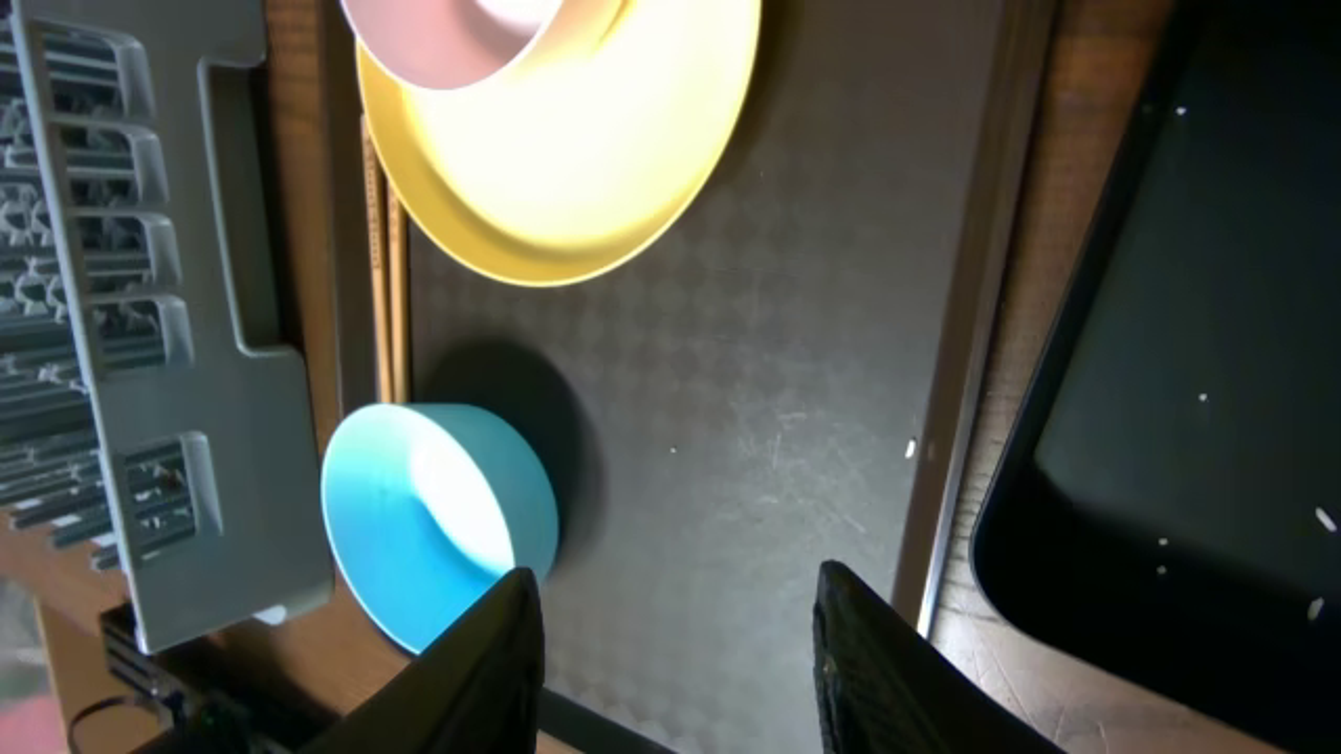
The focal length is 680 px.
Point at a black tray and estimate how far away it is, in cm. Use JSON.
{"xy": [1157, 545], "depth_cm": 20.0}
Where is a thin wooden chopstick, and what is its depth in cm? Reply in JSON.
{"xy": [374, 185], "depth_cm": 32.6}
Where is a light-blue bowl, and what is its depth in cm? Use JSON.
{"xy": [441, 512], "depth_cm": 35.0}
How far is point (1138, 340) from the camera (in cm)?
19.2
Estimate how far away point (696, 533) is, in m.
0.279
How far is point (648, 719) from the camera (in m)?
0.312
